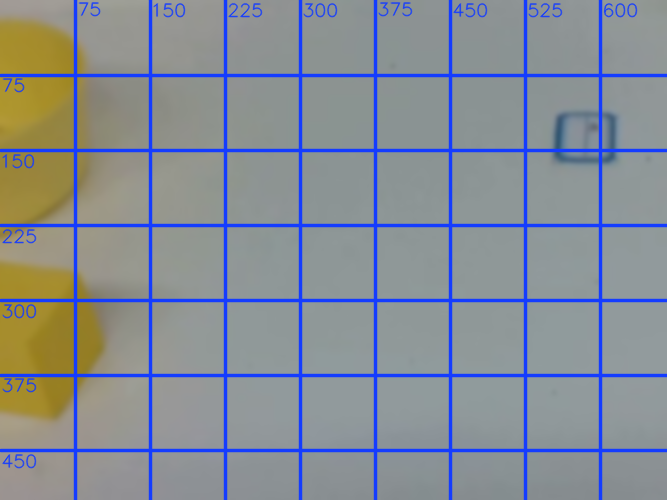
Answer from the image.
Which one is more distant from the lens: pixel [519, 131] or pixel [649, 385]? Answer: Pixel [519, 131]
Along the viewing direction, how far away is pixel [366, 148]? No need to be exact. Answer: ~482mm
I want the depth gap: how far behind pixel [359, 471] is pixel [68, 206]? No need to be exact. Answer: ~133mm
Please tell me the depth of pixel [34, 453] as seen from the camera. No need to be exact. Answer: ~353mm
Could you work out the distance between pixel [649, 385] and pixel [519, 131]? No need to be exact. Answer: ~168mm
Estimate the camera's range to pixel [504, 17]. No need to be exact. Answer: ~571mm
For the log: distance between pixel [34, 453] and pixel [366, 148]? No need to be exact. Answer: ~209mm
